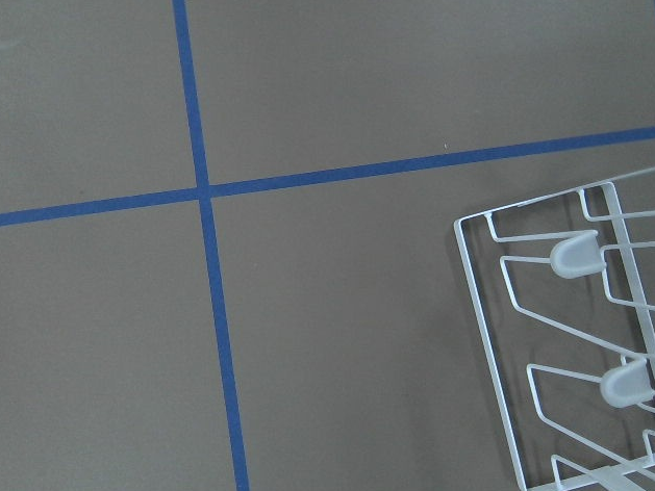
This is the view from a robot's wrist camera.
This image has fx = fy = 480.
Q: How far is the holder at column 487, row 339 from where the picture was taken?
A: 39 cm
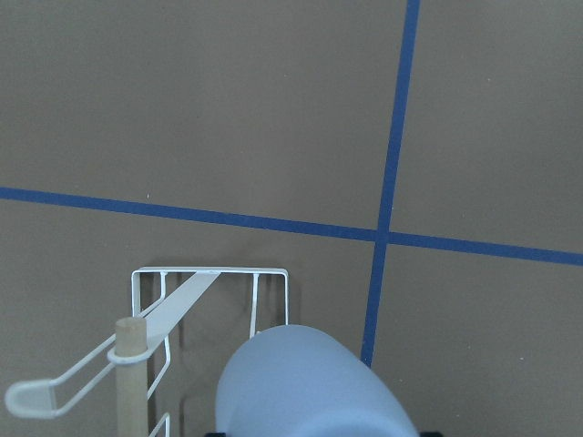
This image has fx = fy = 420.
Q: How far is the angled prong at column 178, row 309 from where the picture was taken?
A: 25 cm
